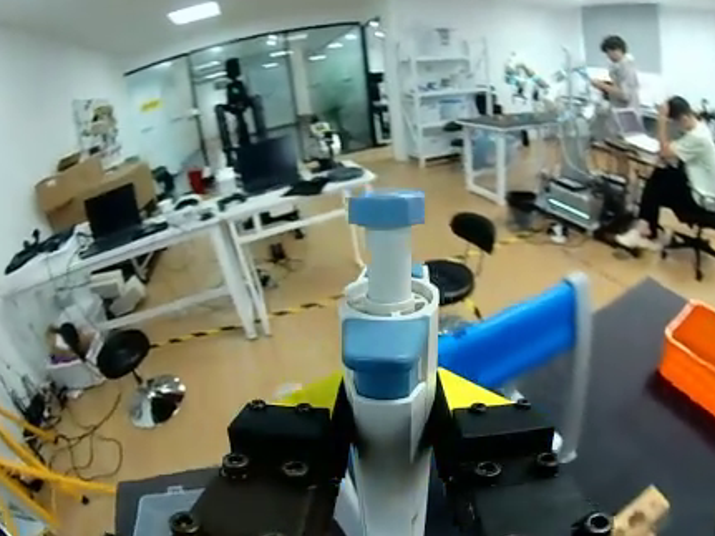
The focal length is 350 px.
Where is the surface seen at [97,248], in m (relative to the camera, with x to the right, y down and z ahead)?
(-1.393, -0.073, 1.498)

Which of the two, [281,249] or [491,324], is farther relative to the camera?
[281,249]

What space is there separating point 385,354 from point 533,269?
2282 millimetres

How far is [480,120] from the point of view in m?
2.962

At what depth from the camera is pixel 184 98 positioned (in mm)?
4597

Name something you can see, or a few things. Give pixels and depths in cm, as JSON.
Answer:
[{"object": "pipette", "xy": [385, 307], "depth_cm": 9.0}]

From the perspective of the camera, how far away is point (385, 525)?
0.107 meters

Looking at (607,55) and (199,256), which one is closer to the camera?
(607,55)

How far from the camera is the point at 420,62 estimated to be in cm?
398.6

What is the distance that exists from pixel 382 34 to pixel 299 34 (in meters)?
1.376

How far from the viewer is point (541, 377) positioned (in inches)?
20.04

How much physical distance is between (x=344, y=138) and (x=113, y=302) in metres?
4.475

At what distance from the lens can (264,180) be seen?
195.4 centimetres

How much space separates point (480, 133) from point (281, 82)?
321.6 cm

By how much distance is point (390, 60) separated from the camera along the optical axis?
4.147 m

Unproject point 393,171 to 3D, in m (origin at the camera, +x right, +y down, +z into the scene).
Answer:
(0.462, -1.233, 4.389)

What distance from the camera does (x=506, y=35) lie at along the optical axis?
407.9 centimetres

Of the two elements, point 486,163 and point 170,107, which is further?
point 170,107
